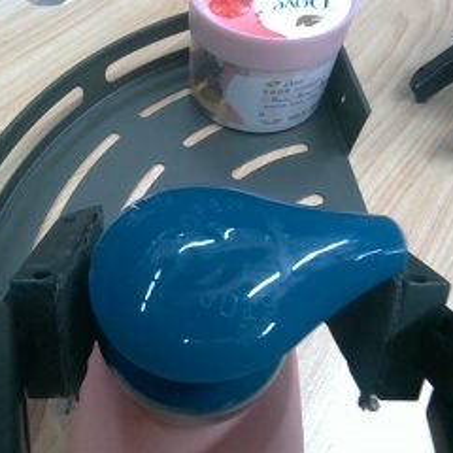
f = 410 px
Seen from the camera, the glossy blue flip cap @ x=225, y=267 lies at a depth of 7.5 cm.
For the glossy blue flip cap @ x=225, y=267, the width is 4.7 cm.
